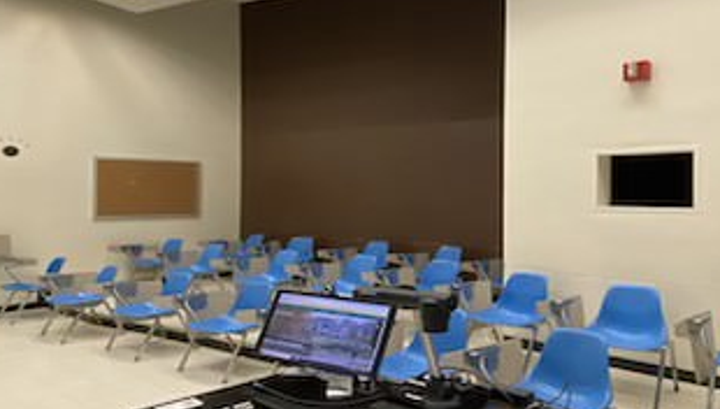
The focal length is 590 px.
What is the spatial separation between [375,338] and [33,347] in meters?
5.51

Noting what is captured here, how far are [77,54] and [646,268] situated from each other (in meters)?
7.96

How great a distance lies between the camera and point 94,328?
7198 millimetres

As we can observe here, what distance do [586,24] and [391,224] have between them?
4.01 meters

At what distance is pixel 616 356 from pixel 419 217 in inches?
138

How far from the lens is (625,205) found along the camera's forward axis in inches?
183

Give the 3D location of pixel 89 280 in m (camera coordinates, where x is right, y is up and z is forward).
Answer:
(-3.06, -0.87, 7.51)

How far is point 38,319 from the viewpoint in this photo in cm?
777

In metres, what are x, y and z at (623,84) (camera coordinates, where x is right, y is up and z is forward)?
(2.22, 1.00, 4.62)

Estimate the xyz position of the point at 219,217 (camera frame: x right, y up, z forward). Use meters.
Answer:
(-2.19, -0.20, 10.14)

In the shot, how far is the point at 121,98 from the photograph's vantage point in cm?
923

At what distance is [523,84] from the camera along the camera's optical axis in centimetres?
533

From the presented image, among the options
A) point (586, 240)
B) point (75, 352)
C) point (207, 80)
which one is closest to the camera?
point (586, 240)

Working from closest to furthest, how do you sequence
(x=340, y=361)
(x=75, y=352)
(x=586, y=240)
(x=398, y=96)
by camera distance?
1. (x=340, y=361)
2. (x=586, y=240)
3. (x=75, y=352)
4. (x=398, y=96)

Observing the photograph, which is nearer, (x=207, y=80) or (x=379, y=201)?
(x=379, y=201)

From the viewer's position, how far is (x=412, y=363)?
3775 mm

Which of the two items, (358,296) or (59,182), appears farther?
(59,182)

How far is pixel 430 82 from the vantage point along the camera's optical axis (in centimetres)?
762

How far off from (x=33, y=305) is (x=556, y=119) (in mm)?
7150

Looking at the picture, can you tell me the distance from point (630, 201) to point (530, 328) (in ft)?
4.50

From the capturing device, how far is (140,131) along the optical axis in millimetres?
9403

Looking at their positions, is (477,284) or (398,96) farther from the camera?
(398,96)

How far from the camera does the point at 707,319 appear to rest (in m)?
3.63
